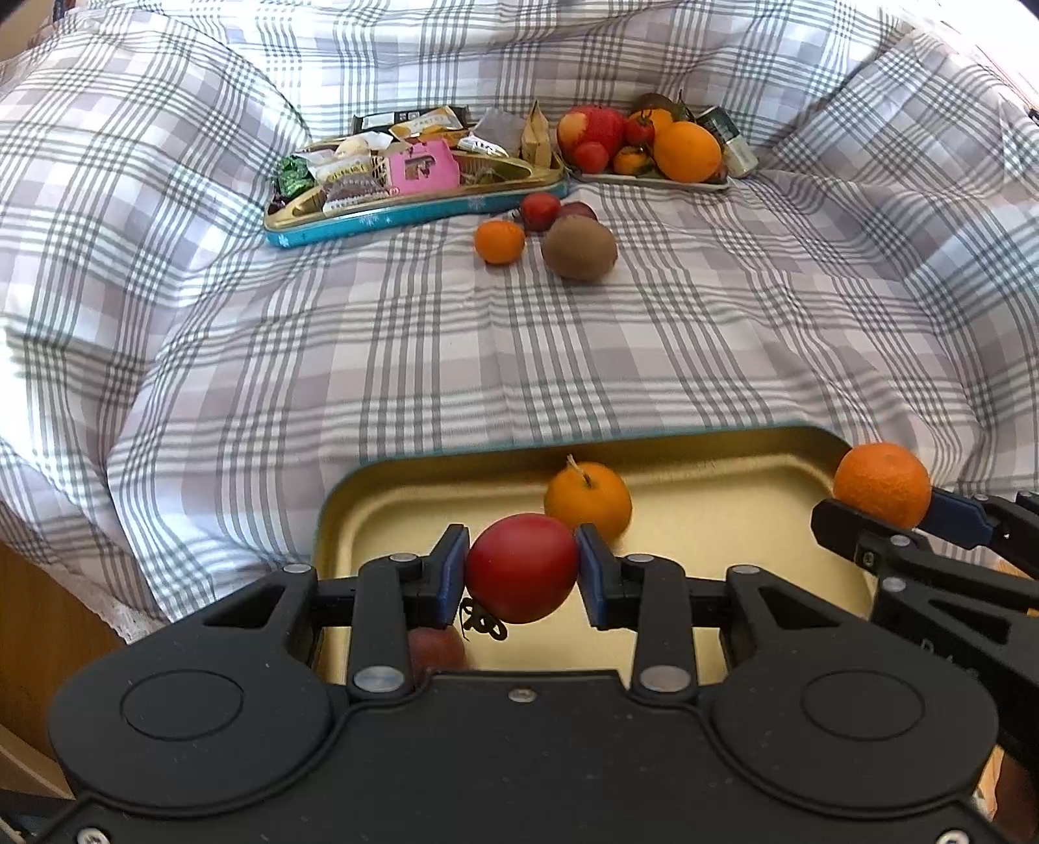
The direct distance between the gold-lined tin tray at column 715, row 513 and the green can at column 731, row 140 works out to 49 cm.
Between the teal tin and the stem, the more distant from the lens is the teal tin.
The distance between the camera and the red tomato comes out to 39 cm.
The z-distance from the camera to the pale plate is 45 cm.
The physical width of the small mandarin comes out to 4 cm.
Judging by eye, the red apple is 43 cm from the camera.
